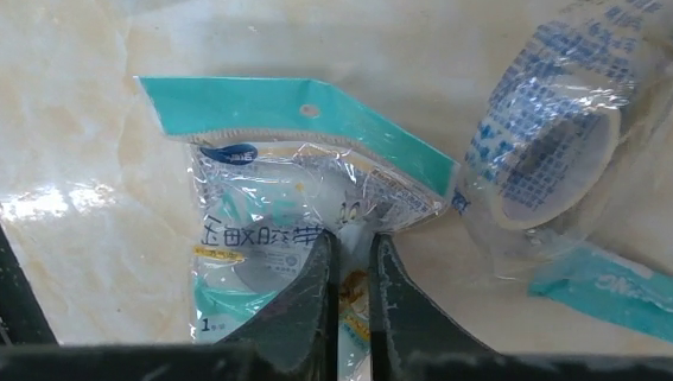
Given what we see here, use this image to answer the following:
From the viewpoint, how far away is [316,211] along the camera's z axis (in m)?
0.140

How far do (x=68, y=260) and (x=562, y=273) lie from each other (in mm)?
158

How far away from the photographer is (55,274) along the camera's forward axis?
182 millimetres

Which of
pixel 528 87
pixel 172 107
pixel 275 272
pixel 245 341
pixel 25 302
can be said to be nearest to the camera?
pixel 245 341

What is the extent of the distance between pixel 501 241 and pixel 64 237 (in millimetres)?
139

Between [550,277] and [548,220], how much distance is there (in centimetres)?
3.4

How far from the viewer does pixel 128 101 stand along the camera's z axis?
0.497ft

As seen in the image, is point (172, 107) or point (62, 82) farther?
point (62, 82)

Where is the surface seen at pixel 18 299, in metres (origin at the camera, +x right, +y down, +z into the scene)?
(-0.114, 0.039, 0.194)

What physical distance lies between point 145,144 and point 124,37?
3.1 centimetres

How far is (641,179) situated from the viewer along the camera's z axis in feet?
0.436

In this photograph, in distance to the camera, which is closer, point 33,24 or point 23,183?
point 33,24

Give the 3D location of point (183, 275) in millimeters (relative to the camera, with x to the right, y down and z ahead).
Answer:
(-50, 28, 172)

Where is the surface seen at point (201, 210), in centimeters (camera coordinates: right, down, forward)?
(-3.8, 0.6, 14.8)

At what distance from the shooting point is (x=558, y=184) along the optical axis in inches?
4.40

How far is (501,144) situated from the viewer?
10.7 centimetres

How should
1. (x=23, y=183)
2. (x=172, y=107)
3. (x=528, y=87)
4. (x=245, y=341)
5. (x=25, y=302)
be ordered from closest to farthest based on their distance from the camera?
1. (x=245, y=341)
2. (x=528, y=87)
3. (x=172, y=107)
4. (x=23, y=183)
5. (x=25, y=302)

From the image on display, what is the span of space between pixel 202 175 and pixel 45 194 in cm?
6.2

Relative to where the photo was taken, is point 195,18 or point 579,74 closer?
point 579,74

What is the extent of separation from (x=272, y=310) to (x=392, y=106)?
6.9 centimetres

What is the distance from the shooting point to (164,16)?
140 millimetres

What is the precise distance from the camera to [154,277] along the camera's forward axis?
0.175 m

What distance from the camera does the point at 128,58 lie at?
0.146 meters
